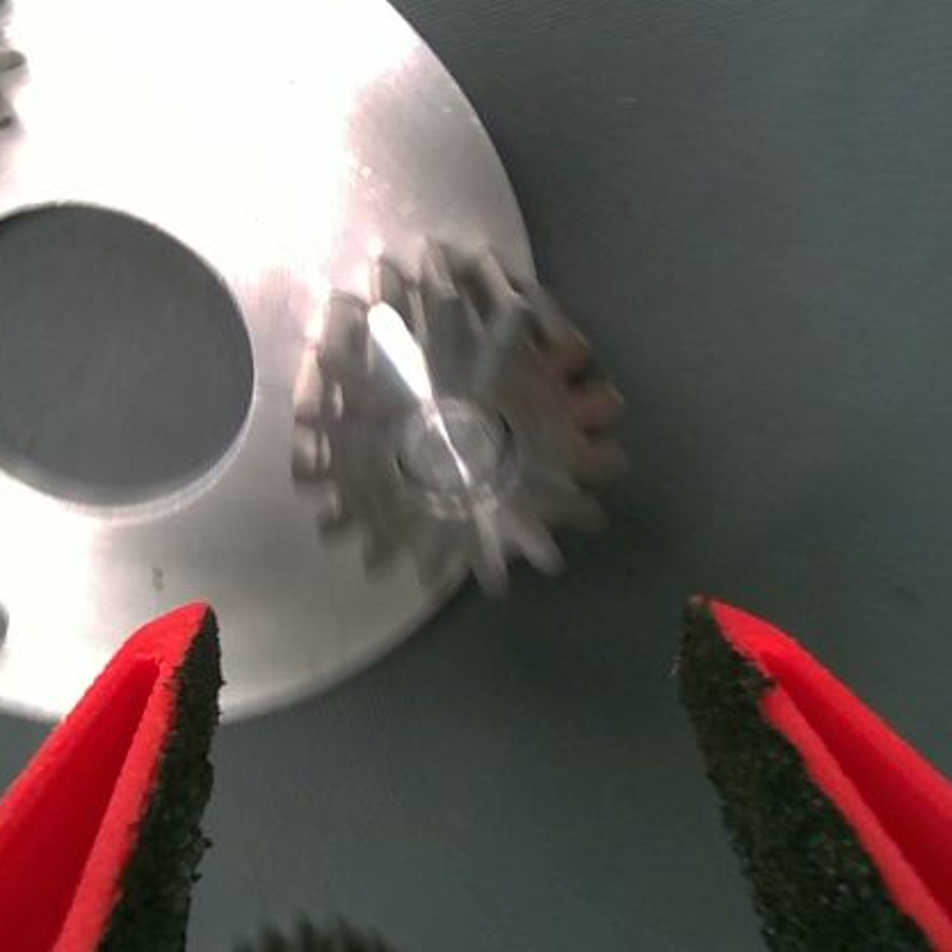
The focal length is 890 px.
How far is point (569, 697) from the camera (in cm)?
16.9
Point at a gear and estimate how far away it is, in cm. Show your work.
Pixel: (455, 414)
Endpoints: (417, 565), (506, 277)
Size in the image = √((506 - 417)² + (565 - 277)²) = 301 px
Real size ≈ 3.9 cm
Distance from the camera = focal length · real size / size in the image = 890 · 3.9 / 301 = 11.5 cm
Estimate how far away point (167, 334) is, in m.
0.141
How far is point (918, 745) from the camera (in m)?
0.172
